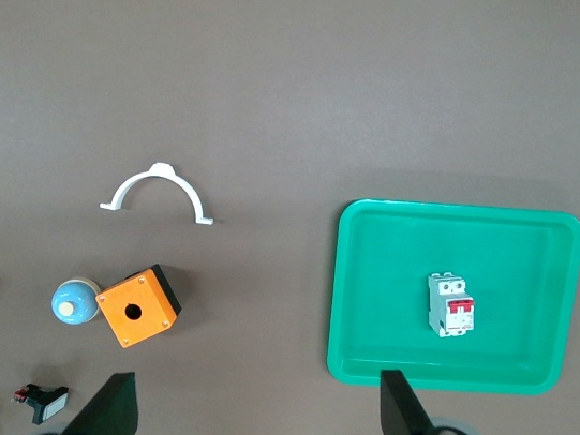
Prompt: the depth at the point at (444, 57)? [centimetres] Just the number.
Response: 55.0

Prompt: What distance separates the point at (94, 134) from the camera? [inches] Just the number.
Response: 22.0

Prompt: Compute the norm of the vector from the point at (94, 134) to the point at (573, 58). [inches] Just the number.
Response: 25.4

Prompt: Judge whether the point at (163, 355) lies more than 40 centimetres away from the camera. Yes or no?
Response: yes

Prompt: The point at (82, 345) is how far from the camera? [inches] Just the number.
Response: 23.4

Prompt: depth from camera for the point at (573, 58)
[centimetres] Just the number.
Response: 55.2

